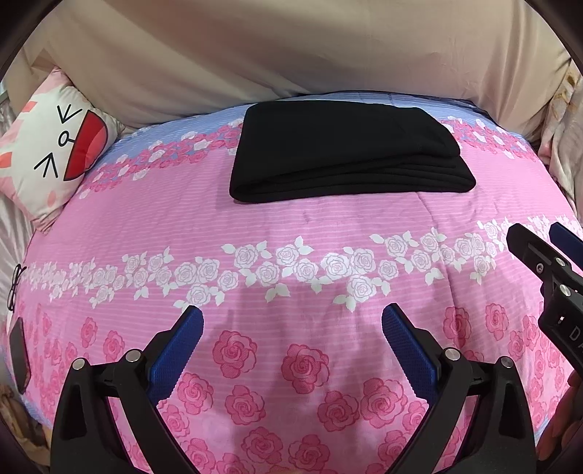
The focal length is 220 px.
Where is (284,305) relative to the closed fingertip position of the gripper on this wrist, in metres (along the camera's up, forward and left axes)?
(-0.015, 0.052, 0.006)

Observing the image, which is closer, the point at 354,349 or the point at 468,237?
the point at 354,349

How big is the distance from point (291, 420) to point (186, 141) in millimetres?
462

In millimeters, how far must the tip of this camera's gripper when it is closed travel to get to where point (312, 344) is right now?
54

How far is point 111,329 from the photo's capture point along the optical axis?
17.4cm

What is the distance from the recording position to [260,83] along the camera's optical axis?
0.38 meters

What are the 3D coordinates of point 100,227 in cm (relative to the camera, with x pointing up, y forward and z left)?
(2.8, 26.7, 31.2)

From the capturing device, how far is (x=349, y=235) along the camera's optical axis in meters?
0.21

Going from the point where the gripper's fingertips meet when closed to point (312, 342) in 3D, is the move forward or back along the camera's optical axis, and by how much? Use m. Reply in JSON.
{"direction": "forward", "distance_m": 0.032}

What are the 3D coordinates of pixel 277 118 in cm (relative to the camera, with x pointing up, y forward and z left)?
(17.7, 28.1, 2.2)

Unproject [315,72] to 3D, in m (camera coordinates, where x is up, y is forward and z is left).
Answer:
(0.333, 0.341, -0.044)

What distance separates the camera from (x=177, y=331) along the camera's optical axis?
0.284ft

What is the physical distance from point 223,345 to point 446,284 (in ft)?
0.66

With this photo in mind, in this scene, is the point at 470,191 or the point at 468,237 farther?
the point at 470,191

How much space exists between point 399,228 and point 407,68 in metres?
0.36

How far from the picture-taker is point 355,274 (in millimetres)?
190

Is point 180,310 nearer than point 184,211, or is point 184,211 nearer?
point 180,310

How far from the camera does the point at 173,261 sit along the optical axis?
0.22 m

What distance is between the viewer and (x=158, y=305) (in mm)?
189

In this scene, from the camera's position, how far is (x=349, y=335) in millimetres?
162

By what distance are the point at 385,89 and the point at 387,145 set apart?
0.30 meters

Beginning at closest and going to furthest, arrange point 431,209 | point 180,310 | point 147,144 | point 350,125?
point 180,310 → point 431,209 → point 350,125 → point 147,144

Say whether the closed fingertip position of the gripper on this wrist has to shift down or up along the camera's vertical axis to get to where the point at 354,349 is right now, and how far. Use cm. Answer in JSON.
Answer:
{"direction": "down", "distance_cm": 4.4}

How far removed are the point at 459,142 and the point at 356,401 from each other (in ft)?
1.47

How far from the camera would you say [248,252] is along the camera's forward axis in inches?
8.49

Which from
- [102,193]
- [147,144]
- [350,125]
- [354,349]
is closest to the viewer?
[354,349]

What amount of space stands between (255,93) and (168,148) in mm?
218
